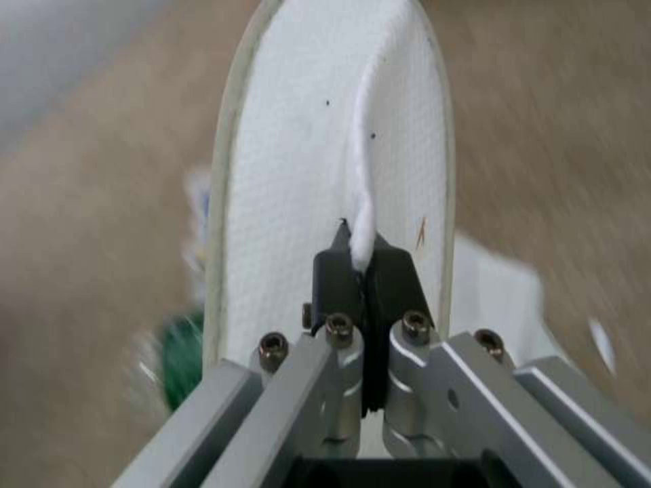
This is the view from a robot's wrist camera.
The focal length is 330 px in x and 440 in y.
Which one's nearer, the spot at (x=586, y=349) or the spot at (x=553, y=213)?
the spot at (x=586, y=349)
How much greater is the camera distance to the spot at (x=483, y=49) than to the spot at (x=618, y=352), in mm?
289 millimeters
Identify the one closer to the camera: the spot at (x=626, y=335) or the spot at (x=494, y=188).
the spot at (x=626, y=335)
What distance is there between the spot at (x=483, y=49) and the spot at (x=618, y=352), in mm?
424 millimeters
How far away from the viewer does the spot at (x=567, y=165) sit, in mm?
353 millimeters
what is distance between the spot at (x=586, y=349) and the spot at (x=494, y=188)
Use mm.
159 millimeters
